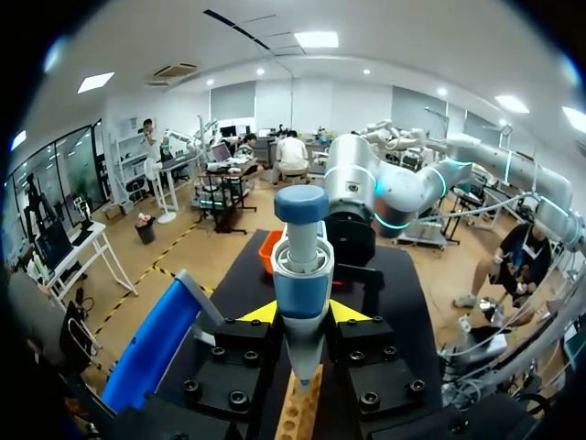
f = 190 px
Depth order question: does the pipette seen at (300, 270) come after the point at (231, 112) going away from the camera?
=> nope
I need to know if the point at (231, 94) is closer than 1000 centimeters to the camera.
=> yep
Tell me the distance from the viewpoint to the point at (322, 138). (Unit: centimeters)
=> 365 centimeters
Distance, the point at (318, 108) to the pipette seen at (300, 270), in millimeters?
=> 5286 millimeters
